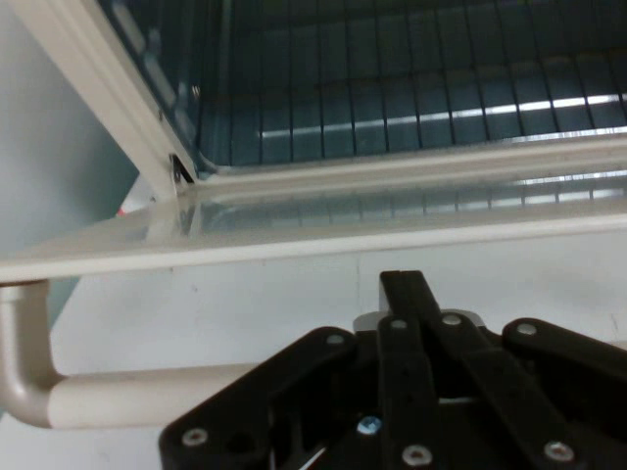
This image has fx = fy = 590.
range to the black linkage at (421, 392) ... 112 millimetres
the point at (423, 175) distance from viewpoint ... 409 millimetres
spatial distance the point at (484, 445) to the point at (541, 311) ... 290 millimetres
